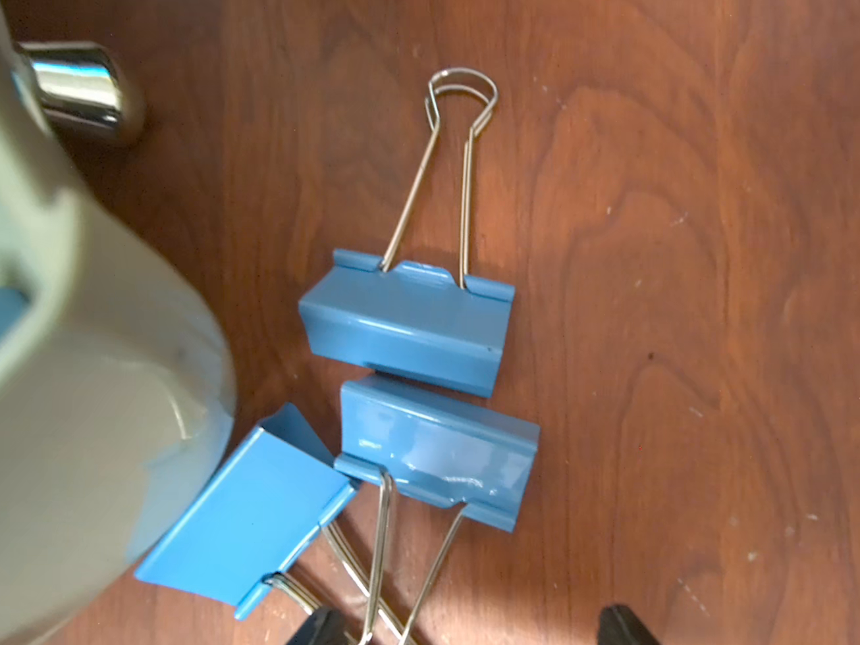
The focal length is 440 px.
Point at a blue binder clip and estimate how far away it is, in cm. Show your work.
Pixel: (396, 320)
Edge pixels: (390, 373), (466, 68)
Size in pixels = √((466 − 390)² + (373 − 68)²) = 314 px
Actual size ≈ 8.7 cm
Distance = focal length × actual size / size in pixels = 440 × 8.7 / 314 = 12.2 cm
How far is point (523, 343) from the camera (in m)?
0.126
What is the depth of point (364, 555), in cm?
13.0
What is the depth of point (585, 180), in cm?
12.5
